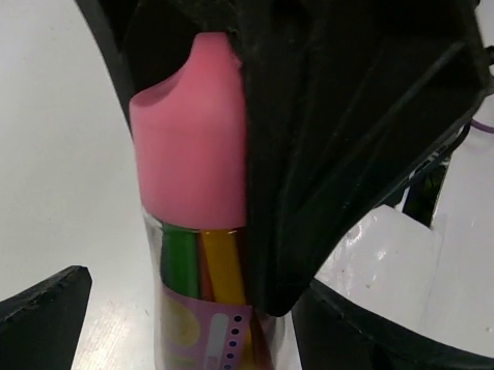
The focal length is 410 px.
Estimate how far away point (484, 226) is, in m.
0.456
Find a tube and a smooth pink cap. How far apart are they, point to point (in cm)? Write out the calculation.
Tube: at (206, 334), depth ≈ 12.3 cm
Smooth pink cap: at (189, 148), depth ≈ 9.6 cm
Difference across the image ≈ 5.1 cm
Depth difference = 12.3 − 9.6 = 2.7 cm
Total distance = √(difference across the image² + depth difference²) = √(5.1² + 2.7²) = 5.8 cm
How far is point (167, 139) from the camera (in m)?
0.098
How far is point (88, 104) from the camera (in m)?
0.434
